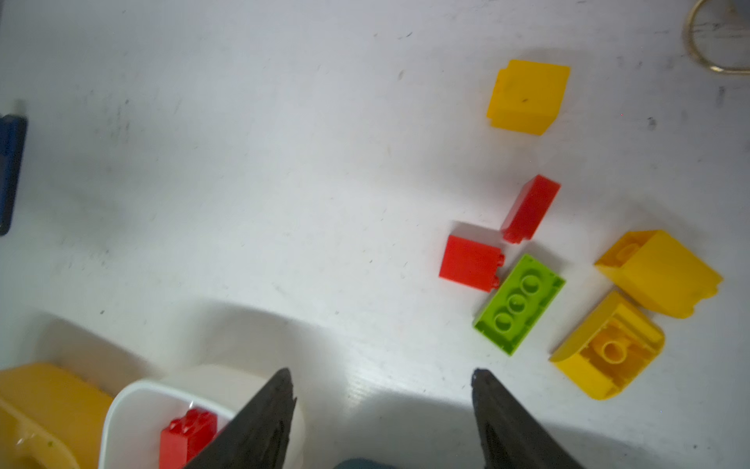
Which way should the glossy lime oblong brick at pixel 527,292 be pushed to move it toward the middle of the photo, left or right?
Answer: left
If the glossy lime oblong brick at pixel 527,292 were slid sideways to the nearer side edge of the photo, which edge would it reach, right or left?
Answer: right
